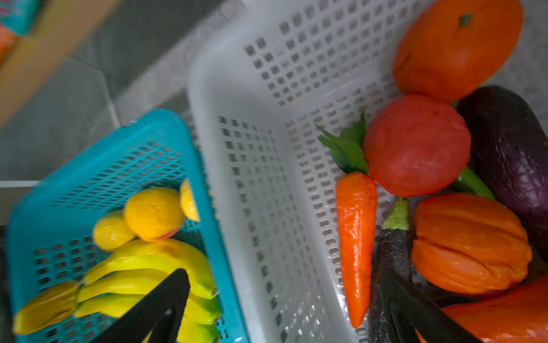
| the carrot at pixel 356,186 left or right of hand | Right |
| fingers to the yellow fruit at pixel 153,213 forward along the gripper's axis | 11.1 cm |
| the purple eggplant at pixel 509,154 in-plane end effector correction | Right by 16.6 cm and up by 3.4 cm |
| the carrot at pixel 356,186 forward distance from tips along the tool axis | 8.2 cm |
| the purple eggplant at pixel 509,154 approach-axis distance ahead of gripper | 6.5 cm |
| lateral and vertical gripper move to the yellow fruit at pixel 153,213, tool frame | Left by 14.1 cm and down by 5.2 cm |
